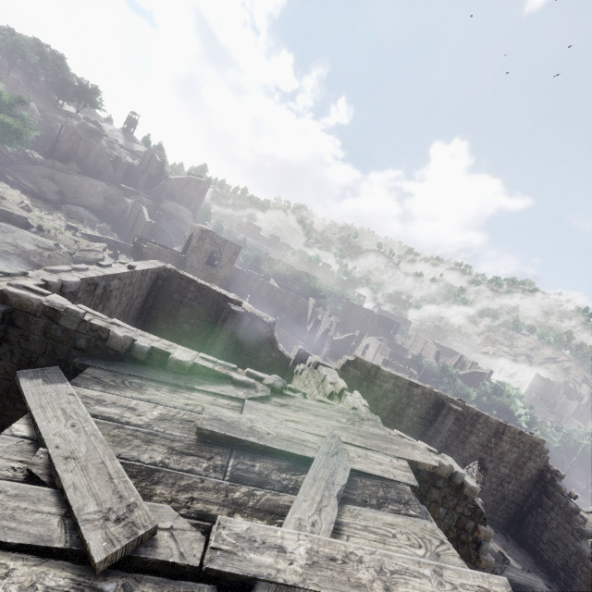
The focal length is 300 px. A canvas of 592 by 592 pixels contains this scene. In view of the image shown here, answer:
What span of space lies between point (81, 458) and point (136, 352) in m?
2.81

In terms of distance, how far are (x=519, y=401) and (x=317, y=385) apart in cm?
6558

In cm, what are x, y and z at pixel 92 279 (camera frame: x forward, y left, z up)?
(962, 660, 53)

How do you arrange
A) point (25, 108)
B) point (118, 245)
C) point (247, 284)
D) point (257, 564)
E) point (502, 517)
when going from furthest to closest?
point (25, 108) > point (247, 284) > point (118, 245) > point (502, 517) > point (257, 564)

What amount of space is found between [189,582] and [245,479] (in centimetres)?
159

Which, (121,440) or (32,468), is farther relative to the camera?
(121,440)

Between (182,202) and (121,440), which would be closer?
(121,440)

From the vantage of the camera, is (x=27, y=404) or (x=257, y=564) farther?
(x=27, y=404)

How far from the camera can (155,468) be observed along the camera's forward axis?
4672mm

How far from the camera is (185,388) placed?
22.0 feet

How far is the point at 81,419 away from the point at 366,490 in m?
5.09

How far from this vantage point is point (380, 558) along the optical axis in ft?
13.7

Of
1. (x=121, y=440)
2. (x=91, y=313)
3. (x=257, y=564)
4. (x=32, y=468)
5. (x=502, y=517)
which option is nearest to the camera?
(x=257, y=564)

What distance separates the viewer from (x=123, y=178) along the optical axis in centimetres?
6931

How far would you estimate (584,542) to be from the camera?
17.6m

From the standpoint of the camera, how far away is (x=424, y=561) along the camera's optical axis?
4.32 metres

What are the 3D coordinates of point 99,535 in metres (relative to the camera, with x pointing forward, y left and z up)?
(3.37, 2.24, -2.72)

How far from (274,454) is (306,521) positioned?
1.37 m

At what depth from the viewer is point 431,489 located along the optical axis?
8.39m

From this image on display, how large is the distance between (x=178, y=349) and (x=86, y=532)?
4.27 m

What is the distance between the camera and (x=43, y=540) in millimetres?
3342

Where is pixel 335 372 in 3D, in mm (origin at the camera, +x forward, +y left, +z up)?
(12836, -1705, -3309)

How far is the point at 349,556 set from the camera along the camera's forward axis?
405cm
